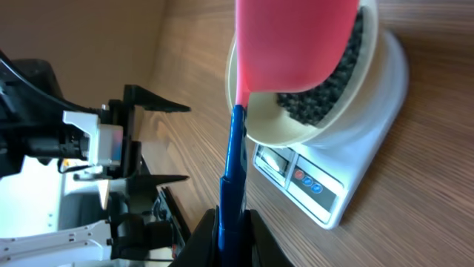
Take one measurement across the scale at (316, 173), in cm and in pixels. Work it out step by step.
Actual span ≈ 17.9 cm
Edge pixels: (286, 194), (407, 87)
Span in the image = sqrt((407 - 286)^2 + (194 - 87)^2) = 162 px
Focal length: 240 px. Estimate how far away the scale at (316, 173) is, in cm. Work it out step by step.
Distance from the camera = focal length * actual span / span in the image = 240 * 17.9 / 162 = 26.5 cm
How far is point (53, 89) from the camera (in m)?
0.271
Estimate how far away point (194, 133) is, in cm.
57.9
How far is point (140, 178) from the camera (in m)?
0.314
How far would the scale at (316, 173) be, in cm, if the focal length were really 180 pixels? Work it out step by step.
Distance from the camera = focal length * actual span / span in the image = 180 * 17.9 / 162 = 19.9 cm
